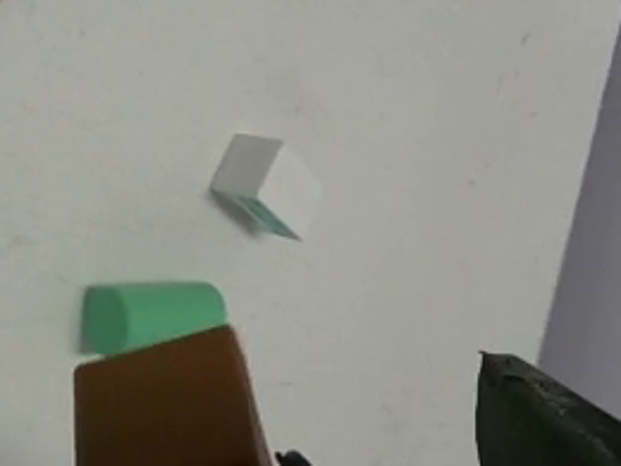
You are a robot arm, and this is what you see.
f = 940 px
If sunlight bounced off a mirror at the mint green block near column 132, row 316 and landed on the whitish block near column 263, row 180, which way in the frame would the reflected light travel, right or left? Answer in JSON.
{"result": "right"}
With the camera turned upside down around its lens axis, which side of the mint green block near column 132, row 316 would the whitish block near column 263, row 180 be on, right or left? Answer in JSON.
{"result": "left"}
